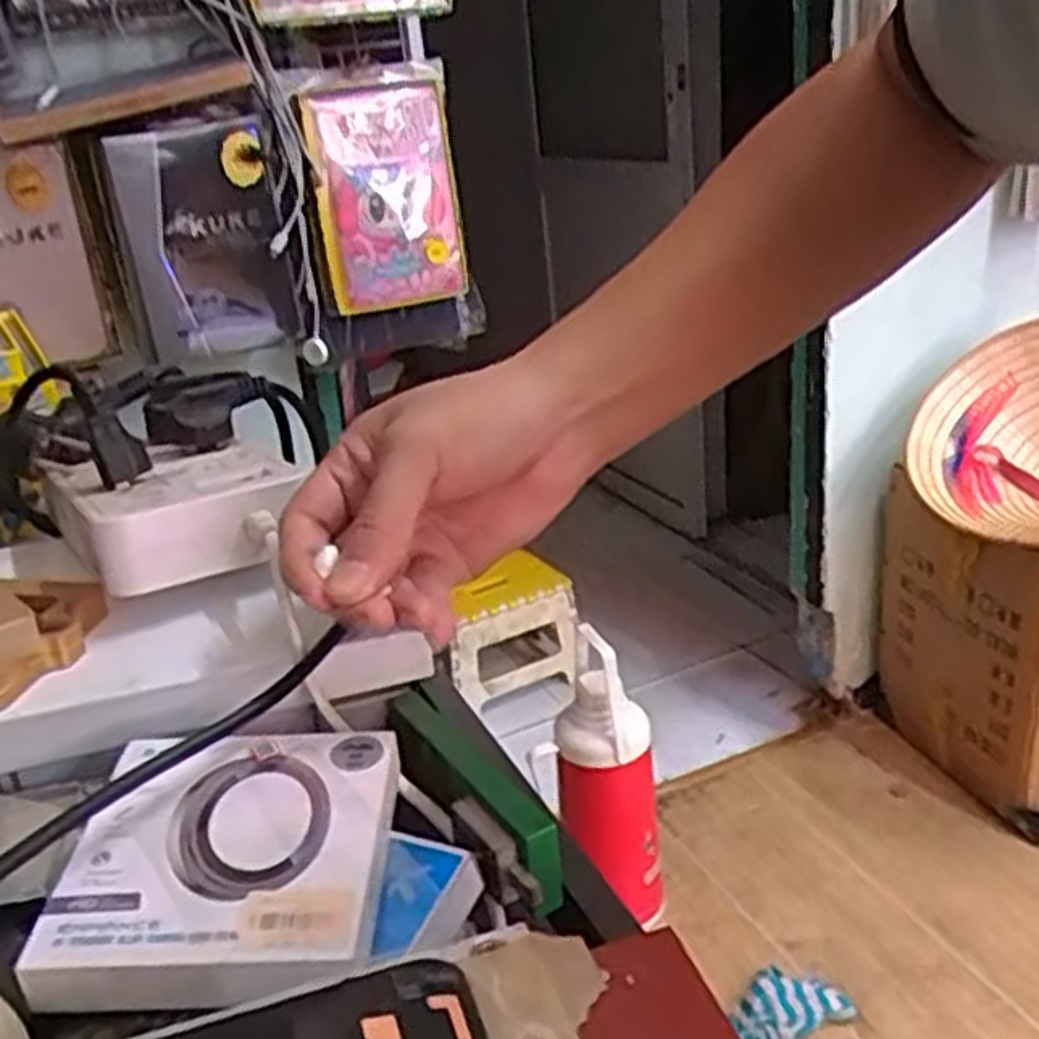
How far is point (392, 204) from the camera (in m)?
1.127
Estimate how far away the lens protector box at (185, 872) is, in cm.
37.3
